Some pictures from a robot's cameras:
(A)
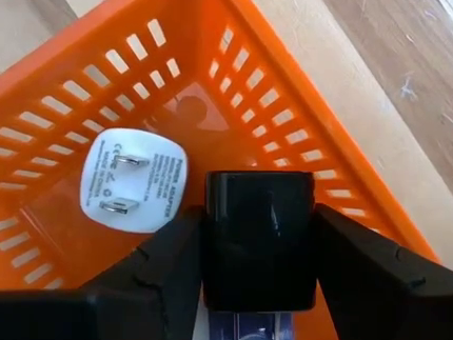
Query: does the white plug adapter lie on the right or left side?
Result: left
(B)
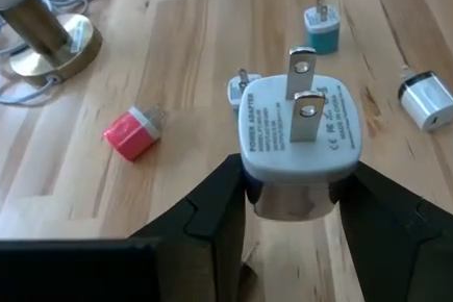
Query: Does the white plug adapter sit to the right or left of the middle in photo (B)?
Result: right
